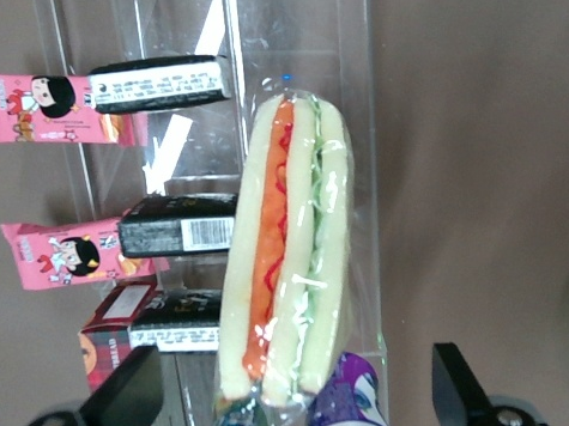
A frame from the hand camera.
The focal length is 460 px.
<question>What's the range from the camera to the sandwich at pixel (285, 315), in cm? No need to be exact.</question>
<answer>19</answer>
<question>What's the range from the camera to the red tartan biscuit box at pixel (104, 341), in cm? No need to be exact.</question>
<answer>33</answer>
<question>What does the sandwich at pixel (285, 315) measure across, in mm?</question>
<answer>52</answer>
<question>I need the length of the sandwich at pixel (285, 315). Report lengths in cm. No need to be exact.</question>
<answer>15</answer>
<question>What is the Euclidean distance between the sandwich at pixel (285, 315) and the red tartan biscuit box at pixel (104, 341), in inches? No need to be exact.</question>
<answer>8</answer>
